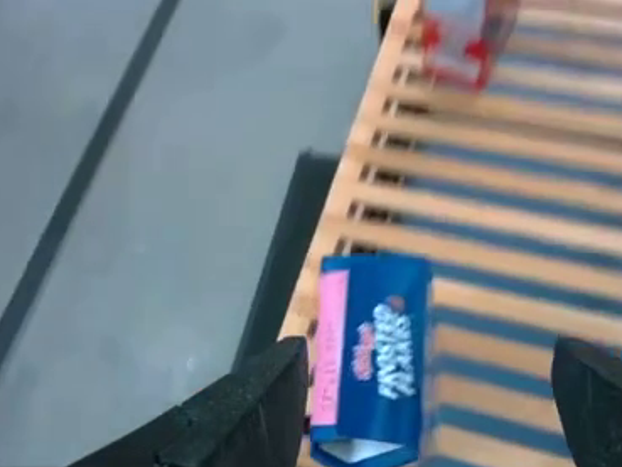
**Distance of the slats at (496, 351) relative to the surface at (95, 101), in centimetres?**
I get 189.4 cm.

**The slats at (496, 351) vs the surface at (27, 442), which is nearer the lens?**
The slats at (496, 351) is closest.

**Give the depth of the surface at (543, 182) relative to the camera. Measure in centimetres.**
32.1 cm from the camera.

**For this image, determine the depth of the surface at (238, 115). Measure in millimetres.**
Estimated at 1787 mm.

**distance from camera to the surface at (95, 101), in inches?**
76.0 in, roughly.

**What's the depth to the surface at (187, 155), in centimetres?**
Roughly 176.8 cm from the viewpoint.

